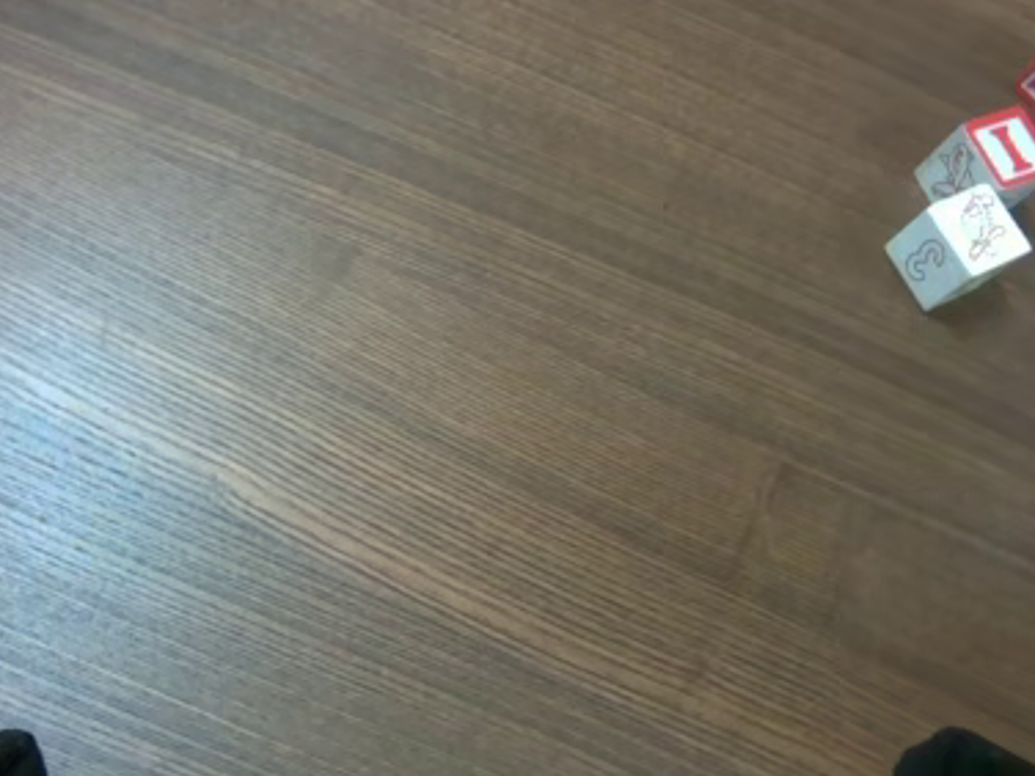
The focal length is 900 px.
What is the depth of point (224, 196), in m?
0.303
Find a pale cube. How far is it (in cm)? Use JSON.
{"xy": [962, 240], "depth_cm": 31.3}
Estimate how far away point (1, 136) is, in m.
0.297
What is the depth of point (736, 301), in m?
0.324
